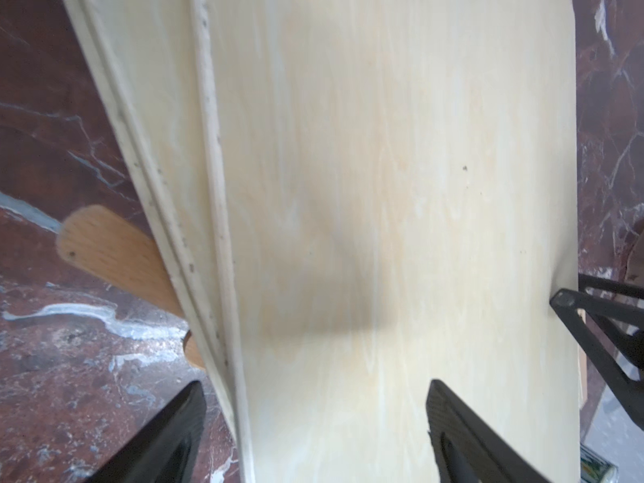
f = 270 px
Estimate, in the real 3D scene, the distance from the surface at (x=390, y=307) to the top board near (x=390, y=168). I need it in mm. The distance is about 59 millimetres.
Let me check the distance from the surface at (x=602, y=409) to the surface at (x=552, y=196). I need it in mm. About 670 millimetres apart.
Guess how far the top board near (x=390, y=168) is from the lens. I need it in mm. Depth: 122 millimetres.
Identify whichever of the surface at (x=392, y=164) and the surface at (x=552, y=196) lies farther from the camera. The surface at (x=552, y=196) sits farther back.
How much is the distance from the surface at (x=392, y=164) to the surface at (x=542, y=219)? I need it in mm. About 155 millimetres apart.
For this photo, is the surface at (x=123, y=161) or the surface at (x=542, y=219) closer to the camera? Going with the surface at (x=123, y=161).
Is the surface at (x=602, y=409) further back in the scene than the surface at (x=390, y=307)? yep
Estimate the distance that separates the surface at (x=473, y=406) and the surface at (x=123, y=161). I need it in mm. Looks like 247 millimetres.
